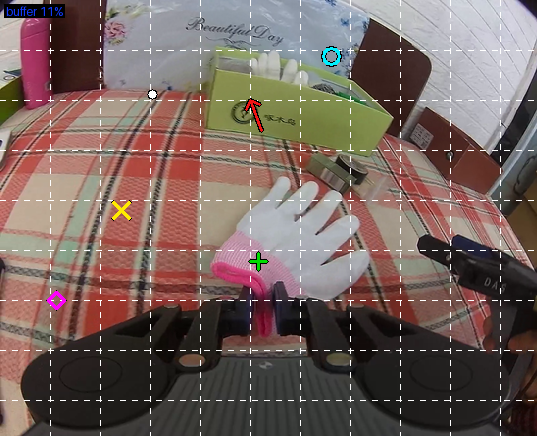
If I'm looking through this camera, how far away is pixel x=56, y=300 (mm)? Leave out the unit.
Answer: 128
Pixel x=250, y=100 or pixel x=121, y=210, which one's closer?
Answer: pixel x=121, y=210
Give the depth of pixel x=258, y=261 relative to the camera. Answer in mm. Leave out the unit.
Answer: 157
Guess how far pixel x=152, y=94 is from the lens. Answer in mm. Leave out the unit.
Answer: 358
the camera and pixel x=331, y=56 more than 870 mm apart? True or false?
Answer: False
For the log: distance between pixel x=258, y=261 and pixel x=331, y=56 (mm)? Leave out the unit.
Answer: 445
